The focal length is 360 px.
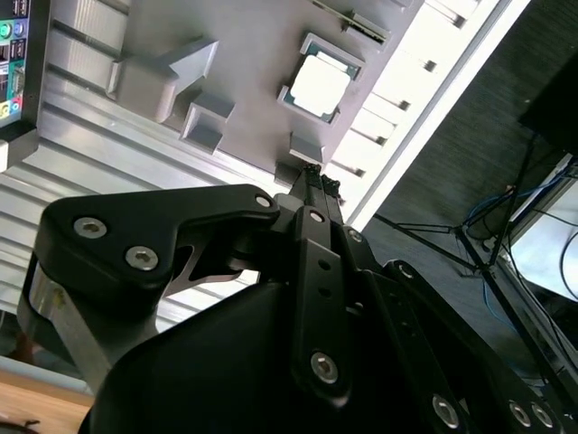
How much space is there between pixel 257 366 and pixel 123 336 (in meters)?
0.03

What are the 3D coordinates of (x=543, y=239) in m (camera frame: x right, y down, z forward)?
(0.897, 0.084, 1.243)

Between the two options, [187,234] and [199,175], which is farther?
[199,175]

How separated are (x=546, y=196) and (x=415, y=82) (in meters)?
1.14

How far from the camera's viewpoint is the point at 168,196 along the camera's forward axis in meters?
0.09

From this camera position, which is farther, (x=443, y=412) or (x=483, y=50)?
(x=483, y=50)

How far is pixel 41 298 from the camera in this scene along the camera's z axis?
0.260 ft

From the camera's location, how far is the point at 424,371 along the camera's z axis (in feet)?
0.24

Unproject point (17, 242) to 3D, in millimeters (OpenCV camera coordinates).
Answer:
(-340, 35, 447)

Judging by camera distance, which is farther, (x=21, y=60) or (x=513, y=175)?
(x=513, y=175)

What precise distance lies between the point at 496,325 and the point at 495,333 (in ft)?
0.17

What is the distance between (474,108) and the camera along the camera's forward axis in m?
1.16

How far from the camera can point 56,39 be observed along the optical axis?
12.56 inches

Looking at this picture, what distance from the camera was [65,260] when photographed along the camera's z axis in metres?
0.07

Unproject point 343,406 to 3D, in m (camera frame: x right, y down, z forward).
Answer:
(0.009, 0.032, 0.060)

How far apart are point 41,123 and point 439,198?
128.1 cm

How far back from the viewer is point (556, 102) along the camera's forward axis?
3.596 feet

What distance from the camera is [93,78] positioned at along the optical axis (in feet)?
1.11

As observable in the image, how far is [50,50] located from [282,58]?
213mm

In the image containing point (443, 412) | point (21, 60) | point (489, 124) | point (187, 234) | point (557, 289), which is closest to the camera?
point (443, 412)

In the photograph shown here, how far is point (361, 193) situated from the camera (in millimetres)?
392

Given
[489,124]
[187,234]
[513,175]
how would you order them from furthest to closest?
[513,175], [489,124], [187,234]

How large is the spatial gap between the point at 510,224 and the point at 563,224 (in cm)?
16.1
